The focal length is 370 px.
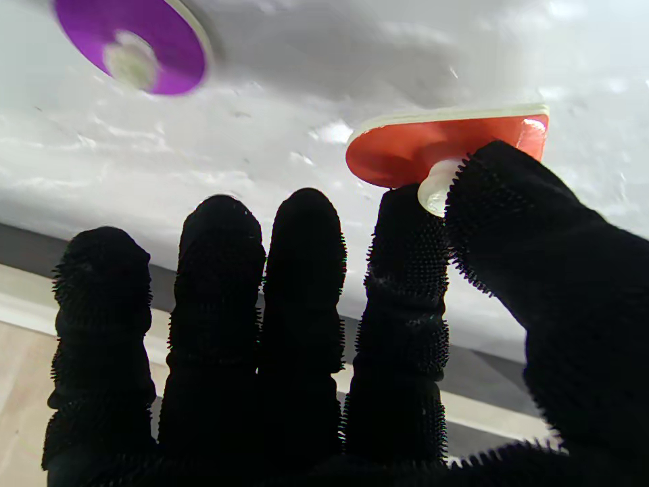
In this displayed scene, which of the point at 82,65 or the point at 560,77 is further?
the point at 82,65

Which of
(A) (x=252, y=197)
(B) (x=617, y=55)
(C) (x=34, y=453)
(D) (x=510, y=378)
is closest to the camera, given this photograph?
(B) (x=617, y=55)

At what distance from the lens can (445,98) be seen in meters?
0.106

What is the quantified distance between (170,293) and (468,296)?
34.4 cm

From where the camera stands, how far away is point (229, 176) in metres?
0.176

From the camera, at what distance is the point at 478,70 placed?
9.5 cm

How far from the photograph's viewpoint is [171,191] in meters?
0.208

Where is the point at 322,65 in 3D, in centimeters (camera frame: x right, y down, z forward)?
(-0.1, -4.8, 10.1)

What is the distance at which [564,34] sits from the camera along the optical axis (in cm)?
8.3

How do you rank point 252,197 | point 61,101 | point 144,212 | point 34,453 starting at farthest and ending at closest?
point 34,453
point 144,212
point 252,197
point 61,101

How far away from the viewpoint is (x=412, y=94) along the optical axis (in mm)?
106

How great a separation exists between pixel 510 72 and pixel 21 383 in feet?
1.716

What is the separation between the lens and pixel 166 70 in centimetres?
10.5

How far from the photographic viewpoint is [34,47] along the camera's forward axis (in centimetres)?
10.9

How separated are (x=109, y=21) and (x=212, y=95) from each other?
1.40 inches

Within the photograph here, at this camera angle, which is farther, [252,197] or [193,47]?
[252,197]

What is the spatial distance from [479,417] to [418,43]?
2.039 ft

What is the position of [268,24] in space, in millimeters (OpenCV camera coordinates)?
(-14, -54, 90)

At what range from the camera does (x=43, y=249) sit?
1.365 feet

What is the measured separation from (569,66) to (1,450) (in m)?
0.561

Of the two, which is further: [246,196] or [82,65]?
[246,196]

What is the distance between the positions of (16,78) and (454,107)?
15.5 centimetres

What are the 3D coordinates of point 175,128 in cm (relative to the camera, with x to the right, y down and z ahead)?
(-6.0, -4.6, 14.2)
